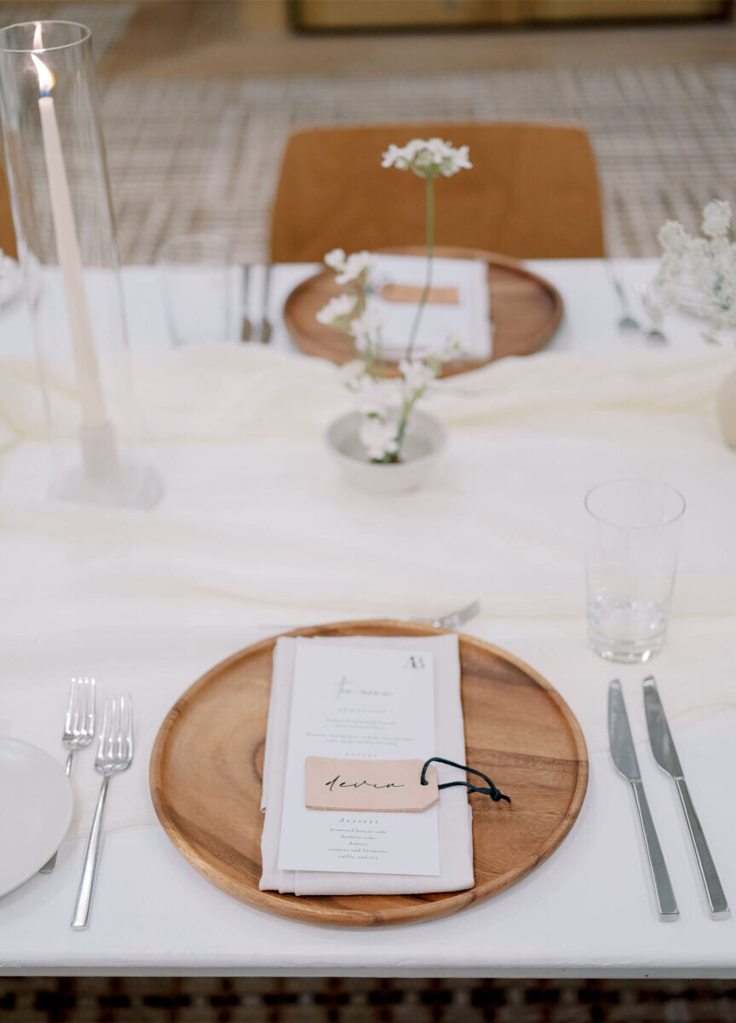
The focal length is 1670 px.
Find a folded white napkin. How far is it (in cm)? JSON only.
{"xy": [448, 800], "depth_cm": 123.4}
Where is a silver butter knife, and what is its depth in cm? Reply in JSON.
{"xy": [641, 801], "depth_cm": 124.5}
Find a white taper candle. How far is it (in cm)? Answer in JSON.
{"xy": [68, 262], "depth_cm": 147.5}
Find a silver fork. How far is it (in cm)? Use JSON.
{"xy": [106, 767], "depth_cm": 127.7}
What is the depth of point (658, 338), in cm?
184.2
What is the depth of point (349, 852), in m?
1.191
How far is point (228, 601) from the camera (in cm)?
146.6
